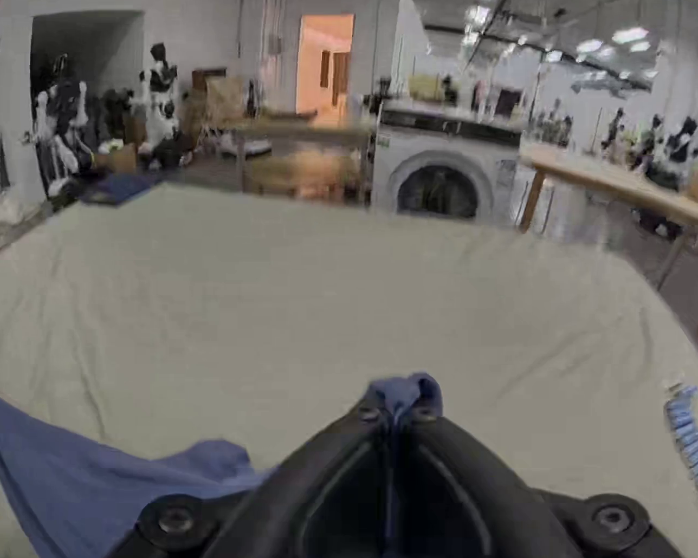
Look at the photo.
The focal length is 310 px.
Depth difference? the spot at pixel [283, 86] vs. the spot at pixel [292, 419]. Report lengths in cm. Return JSON.
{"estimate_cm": 509.8}
At what distance from the camera does the spot at pixel [310, 106] appear in cm? Return JSON.
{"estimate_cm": 570.8}
is the spot at pixel [188, 328] further away than 20 cm from cam
Return JSON.
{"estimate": true}
does the spot at pixel [596, 241] exceed 100 cm in distance from the camera
Return JSON.
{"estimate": true}
